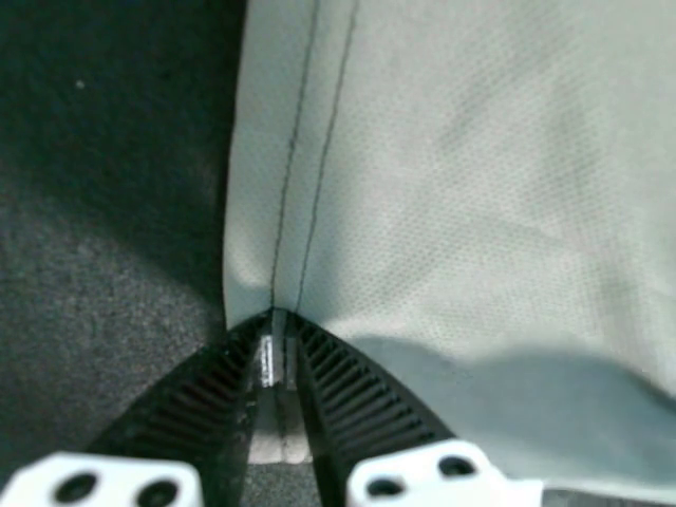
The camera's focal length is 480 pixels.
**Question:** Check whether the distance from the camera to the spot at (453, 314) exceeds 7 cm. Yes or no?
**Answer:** yes

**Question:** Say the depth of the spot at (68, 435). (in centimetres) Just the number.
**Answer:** 15.7

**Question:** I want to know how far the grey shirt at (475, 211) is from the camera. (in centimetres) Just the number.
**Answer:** 13.0

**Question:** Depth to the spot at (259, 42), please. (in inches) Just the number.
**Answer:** 4.5

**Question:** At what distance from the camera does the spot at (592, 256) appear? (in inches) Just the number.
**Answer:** 5.5

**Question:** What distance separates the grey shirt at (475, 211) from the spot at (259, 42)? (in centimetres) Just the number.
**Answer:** 7.0

